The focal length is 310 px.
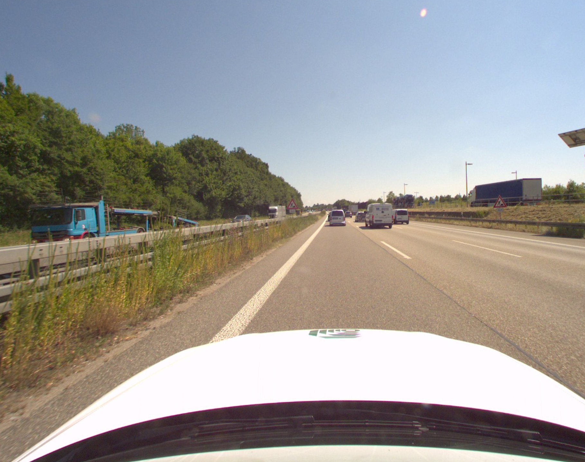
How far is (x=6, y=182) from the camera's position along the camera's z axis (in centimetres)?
2827

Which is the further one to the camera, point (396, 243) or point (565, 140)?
point (565, 140)

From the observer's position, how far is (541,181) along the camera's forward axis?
37226 millimetres

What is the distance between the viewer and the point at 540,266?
25.5 ft

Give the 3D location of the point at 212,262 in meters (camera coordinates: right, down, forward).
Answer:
(-2.00, 0.78, 8.48)

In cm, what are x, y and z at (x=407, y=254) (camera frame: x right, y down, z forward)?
(412, 83, 1074)

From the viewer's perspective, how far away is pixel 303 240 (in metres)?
17.3

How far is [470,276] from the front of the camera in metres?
6.90

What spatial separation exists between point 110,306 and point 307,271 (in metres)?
4.60

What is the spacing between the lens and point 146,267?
5.66 m

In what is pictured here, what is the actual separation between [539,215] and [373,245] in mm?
20130

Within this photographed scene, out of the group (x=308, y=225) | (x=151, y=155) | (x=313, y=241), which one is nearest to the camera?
(x=313, y=241)

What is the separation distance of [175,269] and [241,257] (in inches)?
178

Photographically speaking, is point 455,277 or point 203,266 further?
point 203,266

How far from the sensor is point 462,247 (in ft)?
40.3

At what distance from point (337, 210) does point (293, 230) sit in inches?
420

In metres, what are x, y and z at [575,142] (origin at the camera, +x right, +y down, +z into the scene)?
(18.55, -5.65, 18.01)

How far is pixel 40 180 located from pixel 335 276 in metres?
34.5

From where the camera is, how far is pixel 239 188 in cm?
8035

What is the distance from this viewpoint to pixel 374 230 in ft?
84.0

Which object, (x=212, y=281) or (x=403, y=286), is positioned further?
(x=212, y=281)

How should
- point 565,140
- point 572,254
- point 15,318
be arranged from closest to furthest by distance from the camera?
point 15,318
point 572,254
point 565,140

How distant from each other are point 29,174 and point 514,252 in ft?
129
